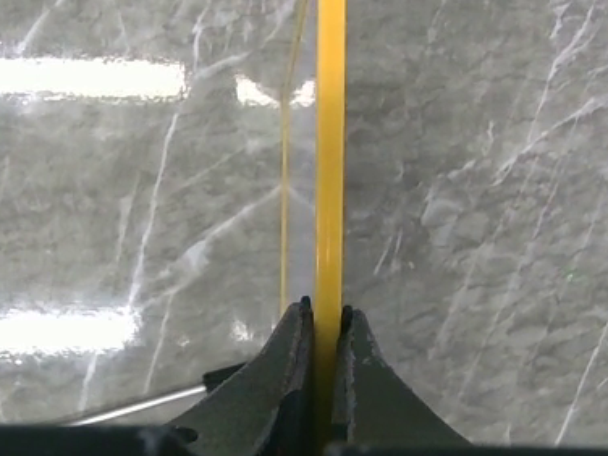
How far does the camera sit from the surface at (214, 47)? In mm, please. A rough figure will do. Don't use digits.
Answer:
Three hundred thirty millimetres.
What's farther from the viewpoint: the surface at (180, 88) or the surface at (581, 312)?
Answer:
The surface at (581, 312).
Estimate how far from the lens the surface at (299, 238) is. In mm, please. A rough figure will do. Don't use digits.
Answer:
Three hundred forty-seven millimetres.
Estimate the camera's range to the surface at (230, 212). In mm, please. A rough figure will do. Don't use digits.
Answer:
Three hundred forty-three millimetres.
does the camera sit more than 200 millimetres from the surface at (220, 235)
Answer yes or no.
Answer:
Yes.
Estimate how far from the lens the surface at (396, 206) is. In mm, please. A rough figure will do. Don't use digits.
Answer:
Three hundred fifty-six millimetres.
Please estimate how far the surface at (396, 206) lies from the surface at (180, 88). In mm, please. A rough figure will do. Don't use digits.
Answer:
One hundred thirty-two millimetres.
